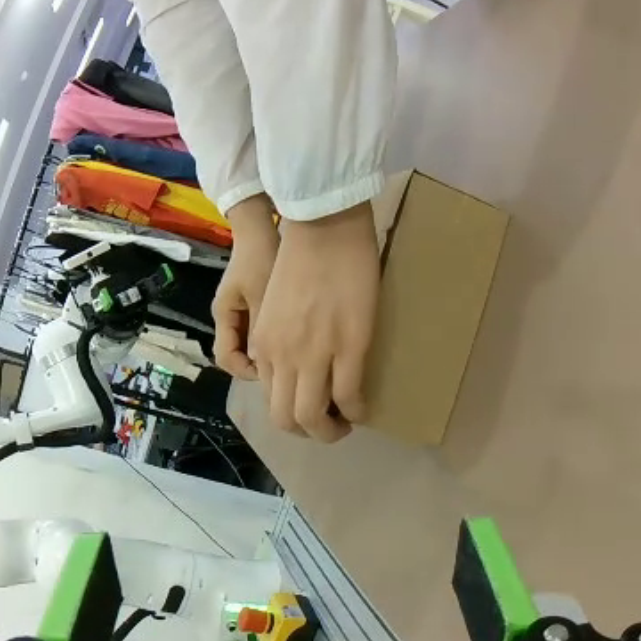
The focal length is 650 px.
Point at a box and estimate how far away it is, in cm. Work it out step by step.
Location: (437, 308)
Endpoints: (384, 432), (448, 186)
Apparent span = √((448 − 384)² + (432 − 186)²) = 254 px
Actual span ≈ 18.1 cm
Distance from the camera = focal length × actual span ÷ apparent span = 650 × 18.1 ÷ 254 = 46.3 cm
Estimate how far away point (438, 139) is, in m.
0.606
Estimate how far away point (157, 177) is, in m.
2.001
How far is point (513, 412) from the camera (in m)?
0.389
